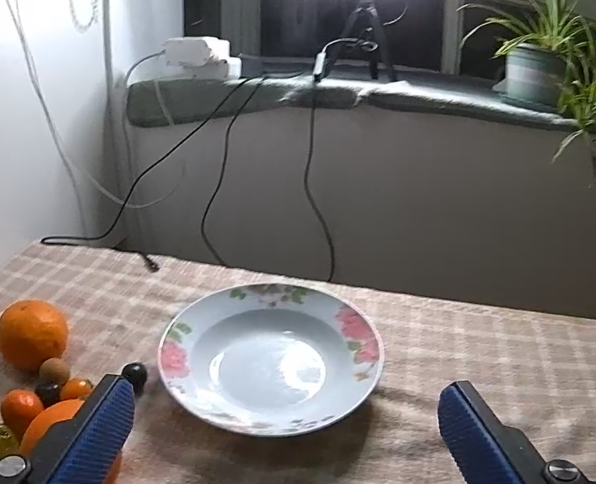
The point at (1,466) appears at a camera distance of 59 millimeters.
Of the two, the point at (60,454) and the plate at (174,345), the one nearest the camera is the point at (60,454).
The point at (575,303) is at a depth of 670 millimeters.
